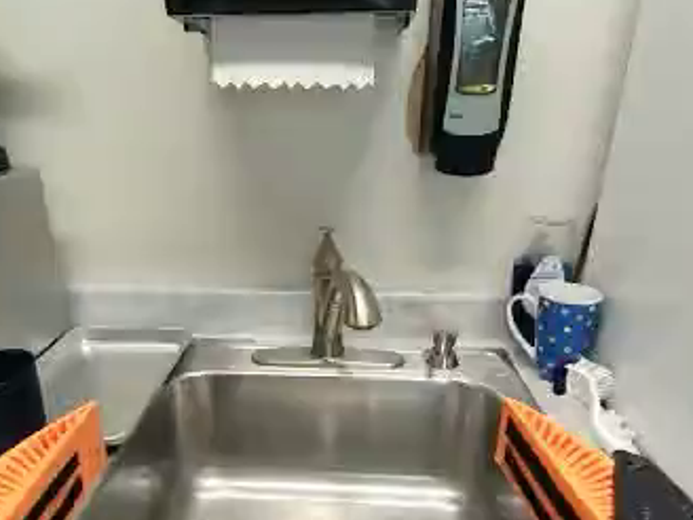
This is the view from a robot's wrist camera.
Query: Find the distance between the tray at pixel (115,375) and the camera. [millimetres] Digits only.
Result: 789
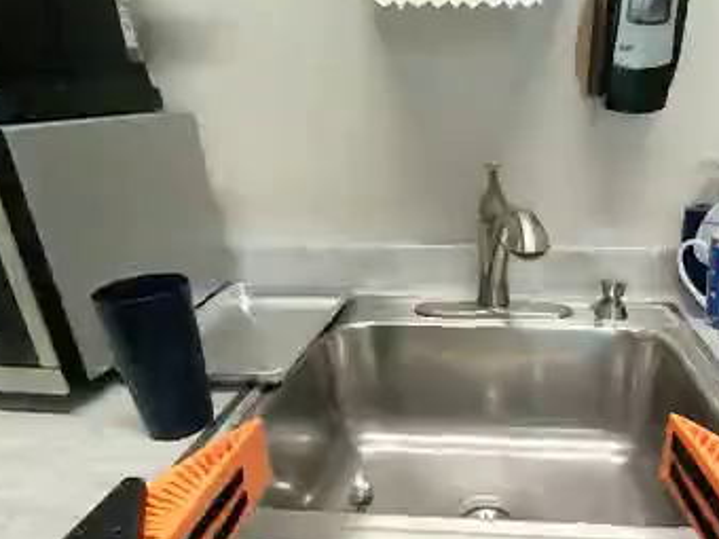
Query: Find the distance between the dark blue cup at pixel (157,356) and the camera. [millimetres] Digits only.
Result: 563
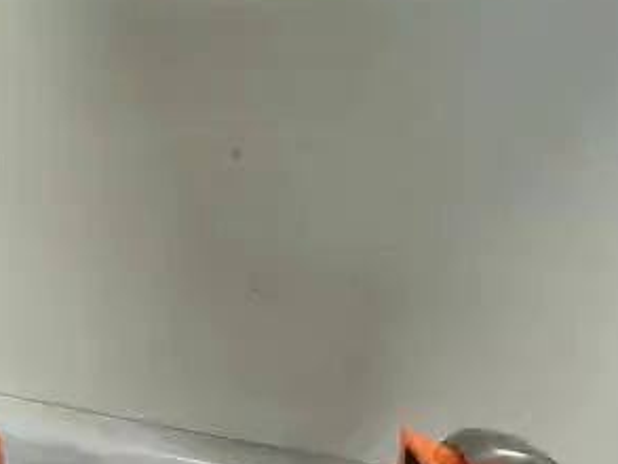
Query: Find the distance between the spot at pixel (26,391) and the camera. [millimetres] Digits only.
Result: 334
